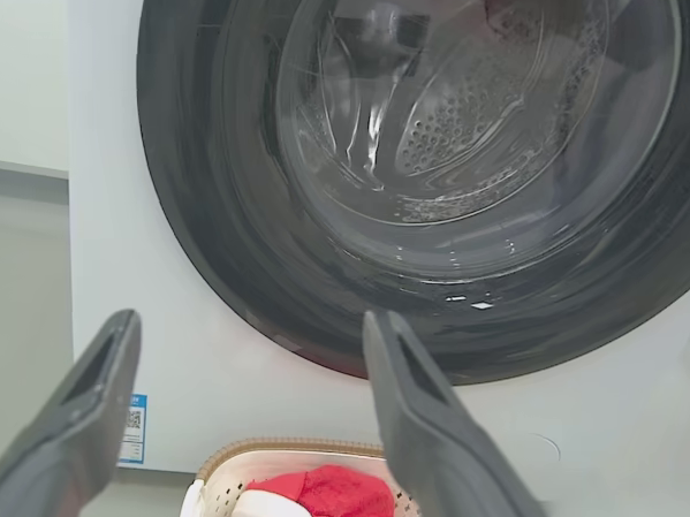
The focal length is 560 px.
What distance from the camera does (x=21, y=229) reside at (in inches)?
42.07

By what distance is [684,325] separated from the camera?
0.577m

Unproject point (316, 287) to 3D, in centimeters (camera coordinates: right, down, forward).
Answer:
(-2.5, 2.6, 49.1)

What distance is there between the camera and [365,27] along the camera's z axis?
1.446 ft

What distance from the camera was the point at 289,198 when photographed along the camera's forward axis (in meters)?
0.472

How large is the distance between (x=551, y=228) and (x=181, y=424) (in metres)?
0.416

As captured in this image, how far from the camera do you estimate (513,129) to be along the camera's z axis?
516mm

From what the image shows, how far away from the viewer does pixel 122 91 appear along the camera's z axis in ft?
1.387

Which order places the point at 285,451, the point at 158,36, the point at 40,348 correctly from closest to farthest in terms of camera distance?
the point at 158,36
the point at 285,451
the point at 40,348

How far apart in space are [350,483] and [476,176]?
30.8 cm

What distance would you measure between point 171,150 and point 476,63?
251 millimetres

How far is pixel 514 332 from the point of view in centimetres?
52.7

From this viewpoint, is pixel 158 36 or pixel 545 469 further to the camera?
pixel 545 469

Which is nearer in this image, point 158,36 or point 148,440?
point 158,36

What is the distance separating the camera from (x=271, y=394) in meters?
0.578

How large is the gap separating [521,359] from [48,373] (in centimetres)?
62.5

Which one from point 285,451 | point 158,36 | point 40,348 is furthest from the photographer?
point 40,348

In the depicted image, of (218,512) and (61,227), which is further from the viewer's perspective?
(61,227)

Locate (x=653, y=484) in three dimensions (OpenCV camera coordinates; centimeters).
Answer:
(45.2, 33.5, 87.4)

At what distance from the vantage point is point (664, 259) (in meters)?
0.519

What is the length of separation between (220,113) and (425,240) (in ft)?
0.702

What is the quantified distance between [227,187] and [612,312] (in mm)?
353

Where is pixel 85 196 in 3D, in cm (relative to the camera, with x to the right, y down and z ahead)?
(-21.9, -5.4, 45.7)
